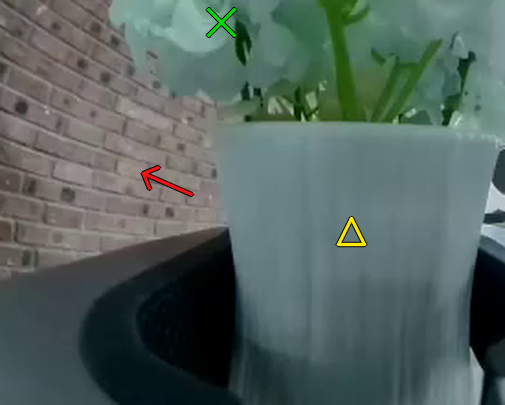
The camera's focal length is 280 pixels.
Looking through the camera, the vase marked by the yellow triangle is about 0.053 m away.
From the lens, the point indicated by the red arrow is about 0.979 m away.
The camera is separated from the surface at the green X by 0.056 m.
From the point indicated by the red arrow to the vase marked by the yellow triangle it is 1.006 m.
